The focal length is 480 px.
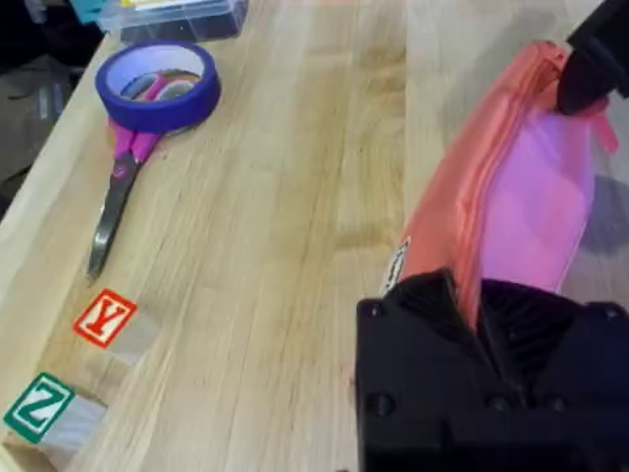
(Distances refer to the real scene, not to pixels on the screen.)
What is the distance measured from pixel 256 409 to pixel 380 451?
19.1 centimetres

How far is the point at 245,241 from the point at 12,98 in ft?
6.543

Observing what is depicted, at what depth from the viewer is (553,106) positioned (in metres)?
0.230

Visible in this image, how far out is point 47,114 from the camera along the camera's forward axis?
5.943 ft

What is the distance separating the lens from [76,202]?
392 mm

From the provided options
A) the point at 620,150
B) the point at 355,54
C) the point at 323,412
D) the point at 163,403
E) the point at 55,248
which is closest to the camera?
the point at 323,412

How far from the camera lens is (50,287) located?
0.348 meters

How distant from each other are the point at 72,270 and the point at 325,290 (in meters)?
0.187

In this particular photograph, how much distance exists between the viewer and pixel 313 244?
0.321 m

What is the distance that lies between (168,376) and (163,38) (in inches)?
13.48

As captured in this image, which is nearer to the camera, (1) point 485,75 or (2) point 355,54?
(1) point 485,75

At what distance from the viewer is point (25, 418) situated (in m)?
0.263

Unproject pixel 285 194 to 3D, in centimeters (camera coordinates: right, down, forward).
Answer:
(-2.1, -3.0, 35.1)

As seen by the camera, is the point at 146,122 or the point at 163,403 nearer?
the point at 163,403

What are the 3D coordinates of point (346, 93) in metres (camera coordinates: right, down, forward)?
(0.027, -0.118, 0.398)

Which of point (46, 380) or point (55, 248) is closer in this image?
point (46, 380)

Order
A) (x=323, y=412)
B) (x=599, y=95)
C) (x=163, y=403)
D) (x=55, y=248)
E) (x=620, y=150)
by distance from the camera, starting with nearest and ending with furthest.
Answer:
(x=599, y=95), (x=323, y=412), (x=163, y=403), (x=620, y=150), (x=55, y=248)

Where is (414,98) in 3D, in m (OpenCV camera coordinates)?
(0.080, -0.109, 0.378)

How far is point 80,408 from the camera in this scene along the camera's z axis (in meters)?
0.270

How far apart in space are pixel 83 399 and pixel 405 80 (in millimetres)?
321

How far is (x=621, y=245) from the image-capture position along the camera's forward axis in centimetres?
27.4

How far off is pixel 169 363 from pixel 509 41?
14.26 inches

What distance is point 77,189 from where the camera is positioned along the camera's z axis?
0.400 m
